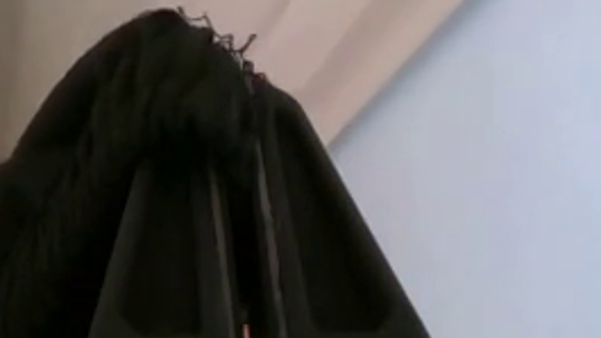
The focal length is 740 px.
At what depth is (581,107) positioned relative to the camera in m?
0.915

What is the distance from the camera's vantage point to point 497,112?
103.8 cm

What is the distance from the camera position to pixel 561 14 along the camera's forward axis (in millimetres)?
956

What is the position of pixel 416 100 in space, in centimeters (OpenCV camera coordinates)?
(17.5, -10.7, 120.2)

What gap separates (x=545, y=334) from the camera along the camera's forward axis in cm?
92.0

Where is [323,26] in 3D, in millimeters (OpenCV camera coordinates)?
(31, -216, 1136)

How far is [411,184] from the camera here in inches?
46.98

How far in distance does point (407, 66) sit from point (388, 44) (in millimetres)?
88

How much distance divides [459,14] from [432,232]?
32.0cm

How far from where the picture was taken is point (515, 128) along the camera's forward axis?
1.004 m

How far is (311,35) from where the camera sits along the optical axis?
114.9cm

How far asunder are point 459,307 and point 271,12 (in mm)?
486

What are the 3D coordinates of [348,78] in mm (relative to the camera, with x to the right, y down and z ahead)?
(74, -149, 1241)

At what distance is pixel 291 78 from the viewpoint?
1.236 meters

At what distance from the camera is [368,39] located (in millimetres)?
1168
